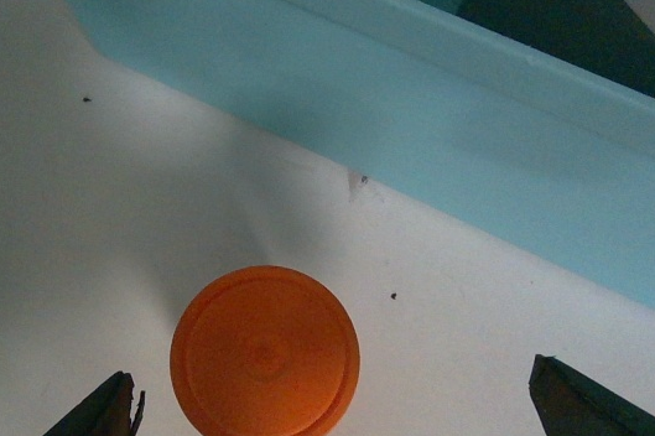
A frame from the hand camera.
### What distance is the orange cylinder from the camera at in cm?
11.7 cm

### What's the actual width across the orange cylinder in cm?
4.5 cm

